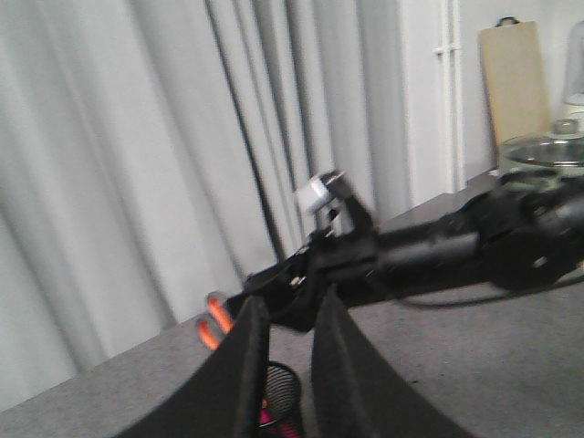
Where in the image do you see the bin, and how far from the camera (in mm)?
(282, 387), 446 mm

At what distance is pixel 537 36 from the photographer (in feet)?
3.98

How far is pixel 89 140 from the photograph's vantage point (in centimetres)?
61.0

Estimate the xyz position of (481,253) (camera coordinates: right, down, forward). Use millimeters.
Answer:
(128, 36, 307)

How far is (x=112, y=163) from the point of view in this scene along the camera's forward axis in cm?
63.6

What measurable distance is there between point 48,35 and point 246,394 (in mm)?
618

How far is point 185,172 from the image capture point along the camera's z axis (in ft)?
2.24

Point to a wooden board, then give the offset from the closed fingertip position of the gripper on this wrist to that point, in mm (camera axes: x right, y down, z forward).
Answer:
[515, 78], offset (581, -353, 1068)

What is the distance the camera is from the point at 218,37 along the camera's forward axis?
706 millimetres

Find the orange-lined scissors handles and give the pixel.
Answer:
[214,325]

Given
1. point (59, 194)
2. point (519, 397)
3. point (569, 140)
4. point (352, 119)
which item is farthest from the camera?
point (569, 140)

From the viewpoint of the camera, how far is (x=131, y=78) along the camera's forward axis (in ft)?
2.01

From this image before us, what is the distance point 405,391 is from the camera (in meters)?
0.07

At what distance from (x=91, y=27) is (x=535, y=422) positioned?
69.2 cm

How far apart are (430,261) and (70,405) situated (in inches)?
20.40

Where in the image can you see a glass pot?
(542, 151)

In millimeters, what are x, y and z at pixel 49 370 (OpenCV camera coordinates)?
(-332, 231, 621)

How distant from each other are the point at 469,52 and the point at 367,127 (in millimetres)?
376

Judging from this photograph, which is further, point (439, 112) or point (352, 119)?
point (439, 112)

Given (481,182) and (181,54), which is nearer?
(181,54)

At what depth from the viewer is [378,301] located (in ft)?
1.10
